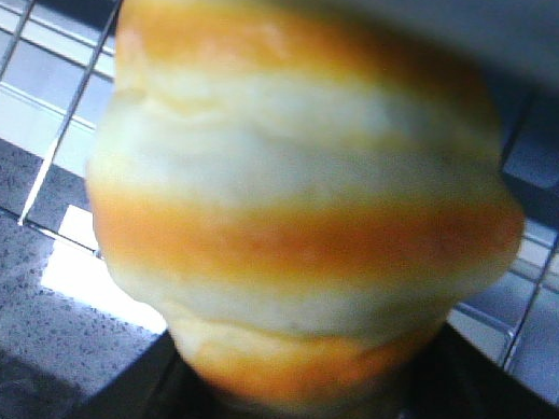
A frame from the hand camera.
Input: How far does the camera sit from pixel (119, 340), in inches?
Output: About 8.8 inches.
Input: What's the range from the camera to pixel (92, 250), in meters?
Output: About 0.223 meters.
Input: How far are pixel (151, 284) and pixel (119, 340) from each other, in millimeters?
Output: About 156 millimeters.
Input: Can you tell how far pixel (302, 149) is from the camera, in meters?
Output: About 0.071 meters.
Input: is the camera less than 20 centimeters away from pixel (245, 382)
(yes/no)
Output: Yes.
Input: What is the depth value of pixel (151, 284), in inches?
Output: About 3.1 inches.
